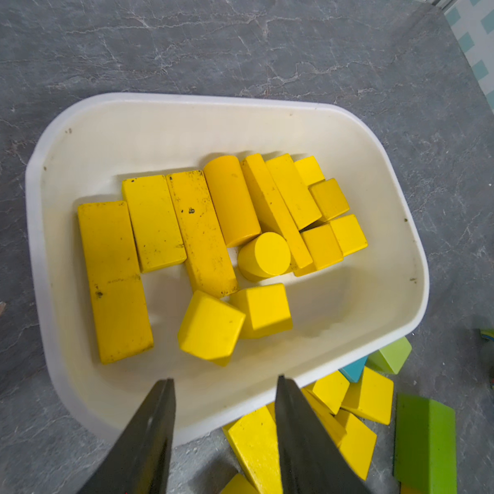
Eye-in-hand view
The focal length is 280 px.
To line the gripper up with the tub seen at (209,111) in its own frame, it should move 0.3 inches to the left and 3.1 inches up.
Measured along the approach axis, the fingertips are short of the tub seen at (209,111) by 4.9 inches.
